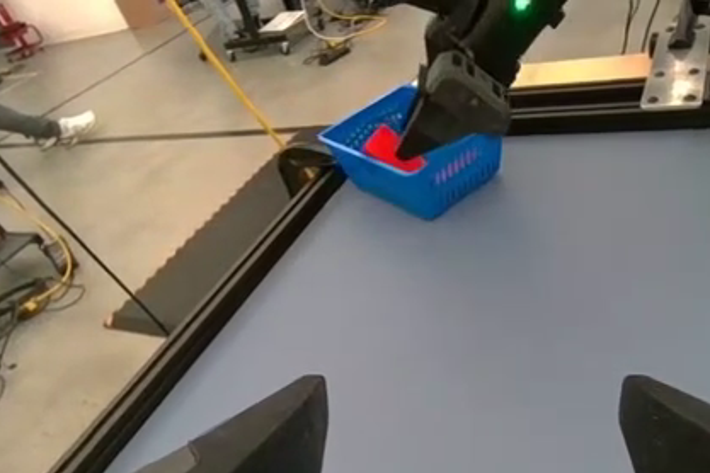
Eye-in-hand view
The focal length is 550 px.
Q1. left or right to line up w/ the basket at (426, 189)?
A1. left

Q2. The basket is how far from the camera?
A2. approximately 0.452 metres

